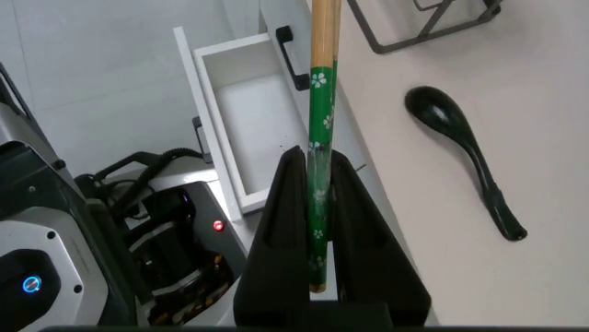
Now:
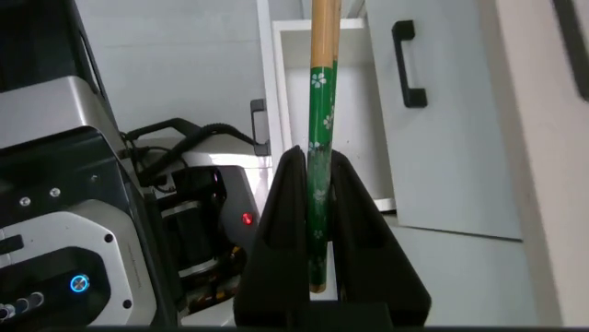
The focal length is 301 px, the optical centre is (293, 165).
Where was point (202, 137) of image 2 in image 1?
[163, 164]
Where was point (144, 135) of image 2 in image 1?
[110, 173]
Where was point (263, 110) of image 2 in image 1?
[201, 126]
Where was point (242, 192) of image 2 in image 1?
[209, 203]
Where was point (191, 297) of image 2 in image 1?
[184, 309]
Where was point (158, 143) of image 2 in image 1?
[124, 177]
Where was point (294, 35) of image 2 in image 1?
[216, 56]
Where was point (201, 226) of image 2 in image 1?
[179, 243]
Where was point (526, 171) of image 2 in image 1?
[345, 107]
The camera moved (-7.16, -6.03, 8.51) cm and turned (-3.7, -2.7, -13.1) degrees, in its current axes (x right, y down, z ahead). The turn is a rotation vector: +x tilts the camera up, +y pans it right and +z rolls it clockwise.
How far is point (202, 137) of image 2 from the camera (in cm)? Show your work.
Same point in image 1: (163, 164)
Lens distortion: small
Corrected for the turn = (163, 164) rotated by (3.7, 2.7, 13.1) degrees = (184, 117)
Parallax in y = 117 - 137 = -20 px
Pixels from centre = 117 - 165 = -48 px
Depth = (focal length × move down - pixels from centre × move ahead) / parallax = (301 × (-6.03) - (-48) × 8.51) / (-20) = (-1815.03 - (-408.48)) / (-20) = -1406.55 / (-20) = 70.3 cm
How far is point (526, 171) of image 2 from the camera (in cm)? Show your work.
Same point in image 1: (345, 107)
Lens distortion: small
Corrected for the turn = (345, 107) rotated by (3.7, 2.7, 13.1) degrees = (375, 101)
Parallax in x = 375 - 526 = -151 px
Pixels from centre = 375 - 293 = 82 px
Depth = (focal length × move right - pixels from centre × move ahead) / parallax = (301 × (-7.16) - 82 × 8.51) / (-151) = (-2155.16 - 697.82) / (-151) = -2852.98 / (-151) = 18.9 cm
